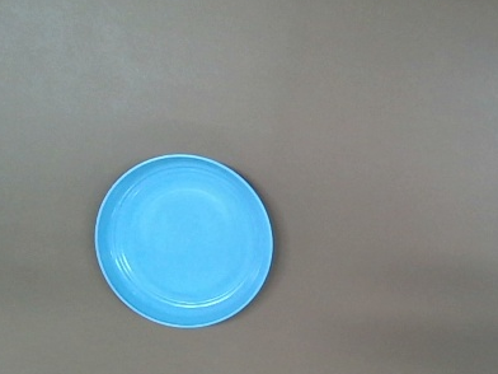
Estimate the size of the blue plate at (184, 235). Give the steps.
Physical size ≈ 19.9 cm
Edge pixels: (95, 241), (272, 241)
Apparent size = 272 - 95 = 177 px
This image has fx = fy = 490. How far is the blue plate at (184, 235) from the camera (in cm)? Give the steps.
Depth = focal length * physical size / apparent size = 490 * 19.9 / 177 = 55.1 cm
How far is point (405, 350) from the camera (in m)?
0.595
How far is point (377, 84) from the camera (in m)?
0.547
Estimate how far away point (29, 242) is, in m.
0.568
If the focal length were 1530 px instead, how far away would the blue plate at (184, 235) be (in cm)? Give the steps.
Depth = focal length * physical size / apparent size = 1530 * 19.9 / 177 = 172.0 cm
